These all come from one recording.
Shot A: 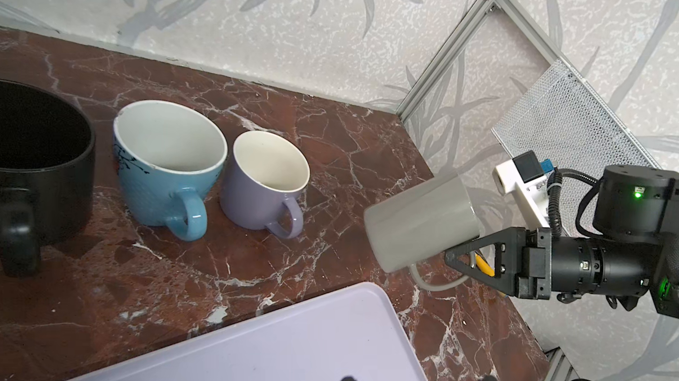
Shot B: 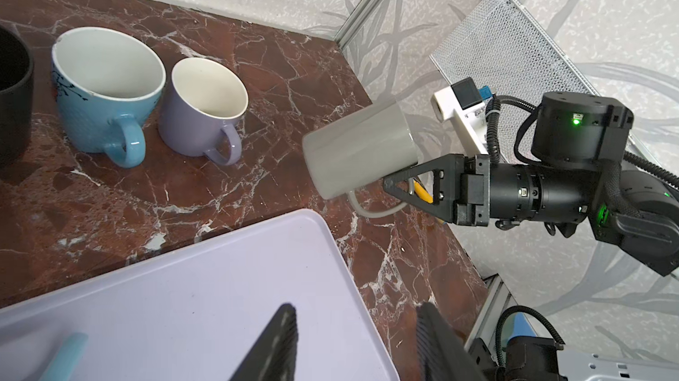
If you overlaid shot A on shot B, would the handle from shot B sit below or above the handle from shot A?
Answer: above
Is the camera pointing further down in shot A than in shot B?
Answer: no
